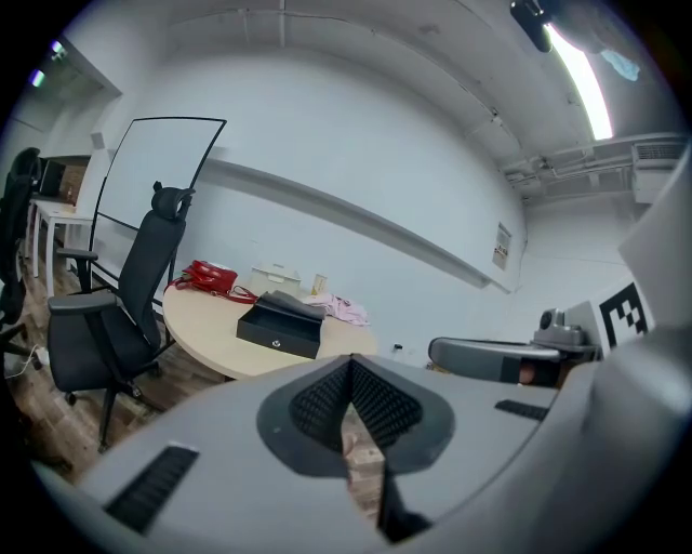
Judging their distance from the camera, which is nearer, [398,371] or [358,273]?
[398,371]

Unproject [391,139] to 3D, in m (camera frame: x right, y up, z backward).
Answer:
(0.370, 1.161, -1.099)

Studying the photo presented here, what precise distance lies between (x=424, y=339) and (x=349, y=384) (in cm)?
183.6

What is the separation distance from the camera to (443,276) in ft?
5.093

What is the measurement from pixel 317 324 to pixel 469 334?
2248mm

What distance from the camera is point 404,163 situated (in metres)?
1.156

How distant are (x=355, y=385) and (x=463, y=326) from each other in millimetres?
2270

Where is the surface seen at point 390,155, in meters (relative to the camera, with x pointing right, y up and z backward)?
(0.350, 0.992, -1.119)

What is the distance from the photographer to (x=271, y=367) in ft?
1.104

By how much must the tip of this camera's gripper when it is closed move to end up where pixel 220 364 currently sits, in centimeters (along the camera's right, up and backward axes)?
(-28.1, -13.2, -16.1)

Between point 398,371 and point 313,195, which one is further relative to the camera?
point 313,195

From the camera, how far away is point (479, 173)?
136.6 cm

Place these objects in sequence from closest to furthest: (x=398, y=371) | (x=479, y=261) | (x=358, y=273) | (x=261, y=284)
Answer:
(x=398, y=371)
(x=261, y=284)
(x=358, y=273)
(x=479, y=261)

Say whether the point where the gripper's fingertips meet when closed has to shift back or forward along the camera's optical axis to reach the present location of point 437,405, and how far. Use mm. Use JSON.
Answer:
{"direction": "back", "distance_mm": 63}

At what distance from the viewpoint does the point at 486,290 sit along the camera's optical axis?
177.9 cm

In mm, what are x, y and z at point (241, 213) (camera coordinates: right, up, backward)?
(-799, 480, -1056)

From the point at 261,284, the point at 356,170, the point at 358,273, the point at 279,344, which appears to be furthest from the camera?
the point at 358,273

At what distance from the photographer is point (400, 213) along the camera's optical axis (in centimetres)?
120.3

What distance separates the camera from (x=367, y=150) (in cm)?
107.1

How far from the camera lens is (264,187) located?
106.5 cm

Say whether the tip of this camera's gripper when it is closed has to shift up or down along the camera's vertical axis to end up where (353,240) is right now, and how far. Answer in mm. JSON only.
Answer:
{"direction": "up", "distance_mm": 347}

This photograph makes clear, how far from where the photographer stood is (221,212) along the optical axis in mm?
1012

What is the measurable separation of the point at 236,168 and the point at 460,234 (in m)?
2.008

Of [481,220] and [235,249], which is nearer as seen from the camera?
[235,249]

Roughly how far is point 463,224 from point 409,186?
2.313ft

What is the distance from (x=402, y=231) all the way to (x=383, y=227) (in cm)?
16.7

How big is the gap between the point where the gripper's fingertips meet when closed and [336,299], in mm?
801
